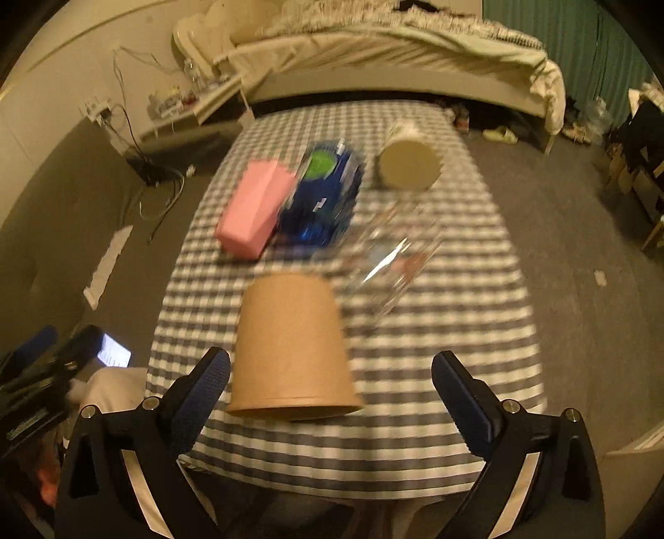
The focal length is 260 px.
[request] Quick check: how far is the blue packet seen at (316, 214) from the grey-and-white checked cloth seen at (402, 446)? Report lengths in mm.
[reply] 205 millimetres
[request] Would you mind estimating how wide the blue packet is? Report lengths in mm.
[reply] 59 millimetres
[request] which is nearer, the blue packet or the grey-and-white checked cloth
[reply] The grey-and-white checked cloth
